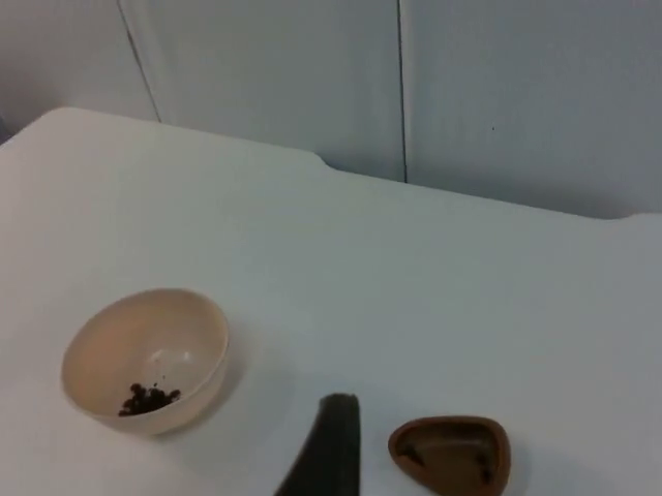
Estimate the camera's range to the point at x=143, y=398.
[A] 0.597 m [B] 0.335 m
[A]
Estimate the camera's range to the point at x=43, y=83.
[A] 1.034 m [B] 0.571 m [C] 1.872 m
[A]
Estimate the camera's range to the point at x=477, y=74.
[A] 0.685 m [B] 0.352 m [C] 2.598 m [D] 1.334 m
[A]
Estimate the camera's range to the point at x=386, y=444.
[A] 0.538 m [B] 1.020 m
[A]
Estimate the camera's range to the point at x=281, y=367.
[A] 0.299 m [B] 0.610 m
[B]
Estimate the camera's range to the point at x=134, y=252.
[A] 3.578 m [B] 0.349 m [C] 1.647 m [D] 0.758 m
[D]
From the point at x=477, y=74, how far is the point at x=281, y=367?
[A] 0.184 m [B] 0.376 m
[B]
